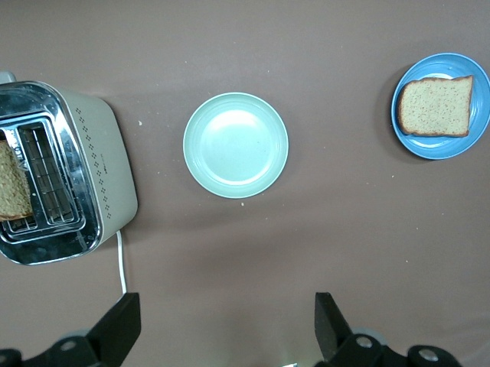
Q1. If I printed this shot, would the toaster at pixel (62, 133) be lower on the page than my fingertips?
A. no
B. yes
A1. A

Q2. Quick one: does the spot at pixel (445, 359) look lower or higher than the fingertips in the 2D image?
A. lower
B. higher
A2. A

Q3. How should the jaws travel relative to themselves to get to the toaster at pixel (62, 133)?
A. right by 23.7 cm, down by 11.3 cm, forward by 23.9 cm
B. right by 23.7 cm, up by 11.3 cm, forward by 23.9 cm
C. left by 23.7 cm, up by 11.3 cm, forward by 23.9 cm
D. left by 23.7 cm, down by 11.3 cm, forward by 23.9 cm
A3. C

